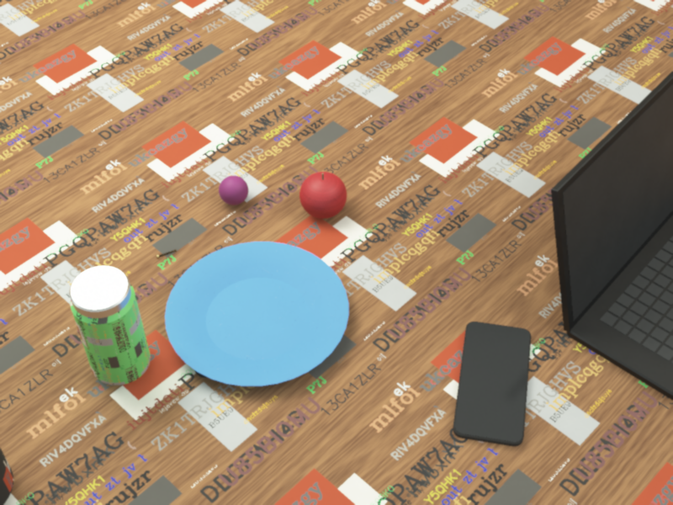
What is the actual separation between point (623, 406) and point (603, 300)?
0.145m

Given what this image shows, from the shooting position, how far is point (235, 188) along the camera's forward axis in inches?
51.17

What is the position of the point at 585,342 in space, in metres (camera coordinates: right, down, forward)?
(0.293, 0.106, 1.162)

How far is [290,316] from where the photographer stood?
119.7cm

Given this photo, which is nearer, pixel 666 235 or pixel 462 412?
pixel 462 412

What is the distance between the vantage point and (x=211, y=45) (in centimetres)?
156.3

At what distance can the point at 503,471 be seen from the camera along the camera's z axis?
1.060 m

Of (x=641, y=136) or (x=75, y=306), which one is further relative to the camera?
(x=641, y=136)

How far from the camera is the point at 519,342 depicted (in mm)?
1163

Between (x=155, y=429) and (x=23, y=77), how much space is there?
27.00 inches

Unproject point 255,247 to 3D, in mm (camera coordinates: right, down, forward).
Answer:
(-103, -7, 1254)

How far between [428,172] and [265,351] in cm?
37.4

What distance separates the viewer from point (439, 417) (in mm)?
1106

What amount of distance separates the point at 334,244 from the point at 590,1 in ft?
2.260

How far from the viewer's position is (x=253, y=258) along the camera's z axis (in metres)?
1.248

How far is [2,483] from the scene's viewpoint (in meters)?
1.018

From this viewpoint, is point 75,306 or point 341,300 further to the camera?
point 341,300
